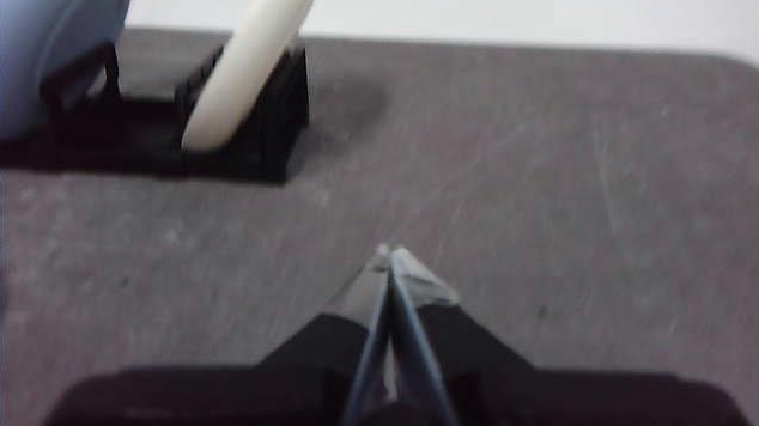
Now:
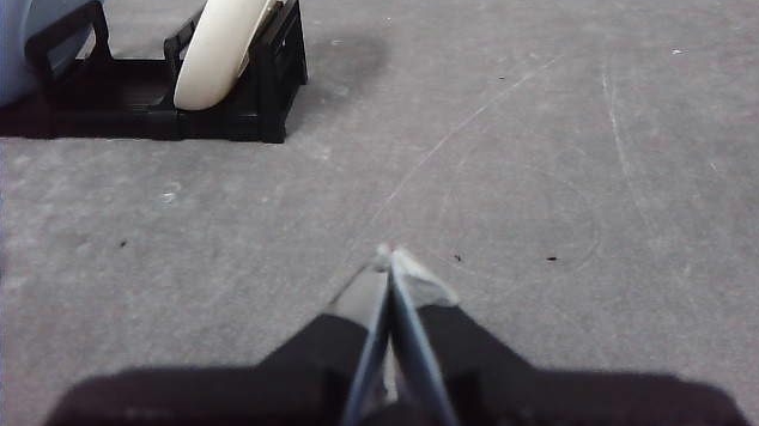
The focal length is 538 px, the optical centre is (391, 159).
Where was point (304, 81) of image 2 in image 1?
[307, 125]
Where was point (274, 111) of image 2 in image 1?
[277, 155]
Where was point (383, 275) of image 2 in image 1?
on the gripper
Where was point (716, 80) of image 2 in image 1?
[702, 140]
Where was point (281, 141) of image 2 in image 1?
[283, 184]
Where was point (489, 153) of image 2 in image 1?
[483, 204]
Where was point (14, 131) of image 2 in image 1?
[22, 164]
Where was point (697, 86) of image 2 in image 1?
[684, 145]
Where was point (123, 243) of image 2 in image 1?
[126, 282]
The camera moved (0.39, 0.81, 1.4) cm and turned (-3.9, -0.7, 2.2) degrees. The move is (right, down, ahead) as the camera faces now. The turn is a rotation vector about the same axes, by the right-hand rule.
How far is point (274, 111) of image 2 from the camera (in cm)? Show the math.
Same point in image 1: (277, 155)
Lens distortion: small
Without the rotation = (277, 155) rotated by (3.9, 0.7, -2.2) degrees = (283, 123)
Parallax in y = 123 - 111 = 12 px
Pixels from centre = 123 - 159 = -36 px
Depth = (focal length * move down - pixels from centre * move ahead) / parallax = (538 * 0.81 - (-36) * 1.4) / 12 = (435.78 - (-50.4)) / 12 = 486.18 / 12 = 40.5 cm
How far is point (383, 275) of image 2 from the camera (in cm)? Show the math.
Same point in image 1: it moves with the camera, so can't triangulate
Depth by eye: about 11.2 cm
